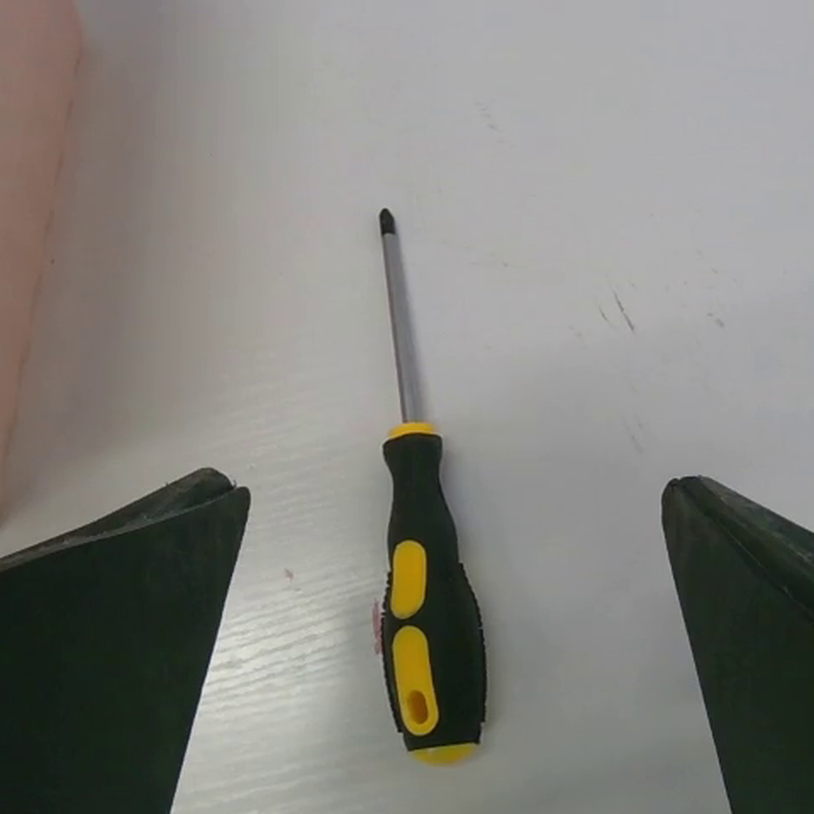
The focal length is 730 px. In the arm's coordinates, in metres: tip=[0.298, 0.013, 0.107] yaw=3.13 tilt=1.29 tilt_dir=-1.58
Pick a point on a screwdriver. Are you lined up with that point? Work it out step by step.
Screwdriver: at (431, 635)
Where the gripper would land if lowered vertically: (455, 568)
Offset right in the image: about -0.007 m
Offset up in the image: about -0.020 m
Image right, in the arm's axes = (cos(yaw), sin(yaw)) = (cos(3.13), sin(3.13)) = (-1.000, 0.012)
Image up, in the arm's axes = (-sin(yaw), cos(yaw)) = (-0.012, -1.000)
Move = offset right * image right + offset up * image up = -0.007 * (-1.000, 0.012) + (-0.020) * (-0.012, -1.000) = (0.007, 0.020) m
Target = tip + move = (0.298, 0.013) + (0.007, 0.020) = (0.305, 0.033) m
Length of the move = sqrt(0.007^2 + 0.020^2) = 0.021 m
Lined up (within 0.02 m)? 0.021 >= 0.02, so no
